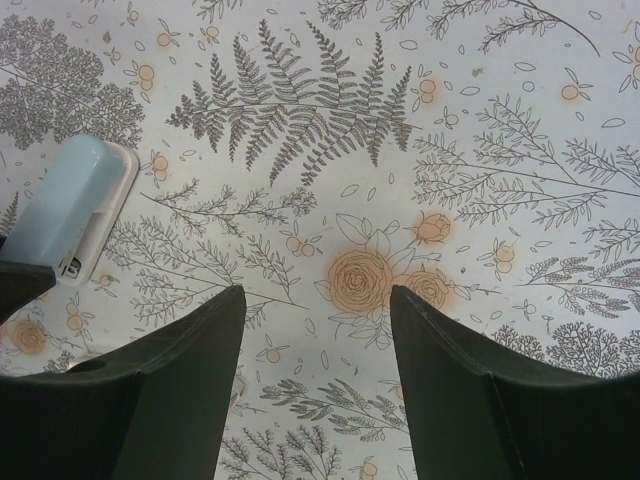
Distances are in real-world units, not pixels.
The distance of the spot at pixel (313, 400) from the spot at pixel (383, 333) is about 2.6 in.
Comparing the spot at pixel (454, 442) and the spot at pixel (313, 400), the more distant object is the spot at pixel (313, 400).
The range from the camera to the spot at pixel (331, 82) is 9.4 in.
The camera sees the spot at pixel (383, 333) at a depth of 9.8 in.
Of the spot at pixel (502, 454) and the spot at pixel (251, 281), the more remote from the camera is the spot at pixel (251, 281).
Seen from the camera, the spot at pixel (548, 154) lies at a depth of 8.8 in.
